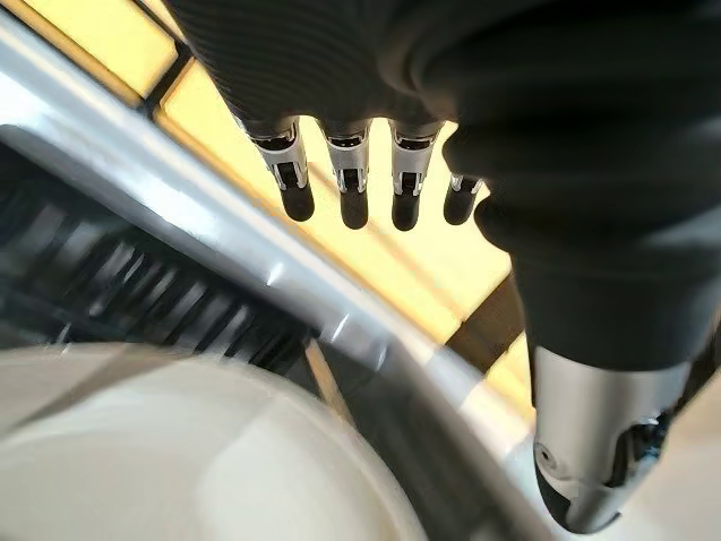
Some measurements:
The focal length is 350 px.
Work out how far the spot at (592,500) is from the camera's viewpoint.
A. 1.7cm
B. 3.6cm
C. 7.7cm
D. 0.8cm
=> C
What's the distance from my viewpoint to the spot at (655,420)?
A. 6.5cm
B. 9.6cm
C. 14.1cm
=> A
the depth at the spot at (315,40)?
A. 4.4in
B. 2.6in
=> B
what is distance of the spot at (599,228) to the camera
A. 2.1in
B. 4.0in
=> A
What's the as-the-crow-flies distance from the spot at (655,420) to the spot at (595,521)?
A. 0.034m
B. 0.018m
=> A
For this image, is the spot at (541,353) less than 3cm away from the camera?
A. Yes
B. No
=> B
